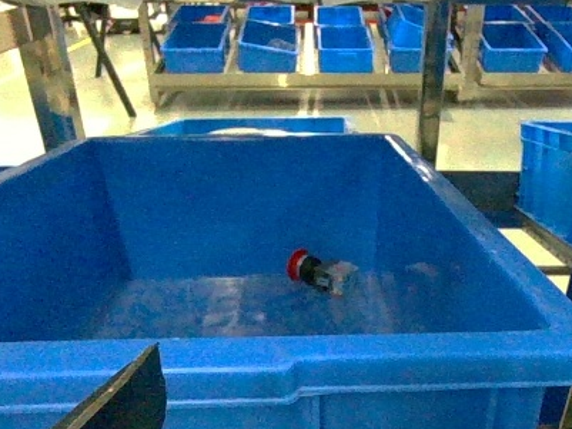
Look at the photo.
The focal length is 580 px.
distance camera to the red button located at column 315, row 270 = 25.1 inches.
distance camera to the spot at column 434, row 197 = 16.0 inches.
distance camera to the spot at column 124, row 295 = 25.8 inches.
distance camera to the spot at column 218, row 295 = 25.3 inches.
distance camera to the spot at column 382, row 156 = 25.2 inches.
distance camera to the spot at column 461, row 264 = 13.2 inches.
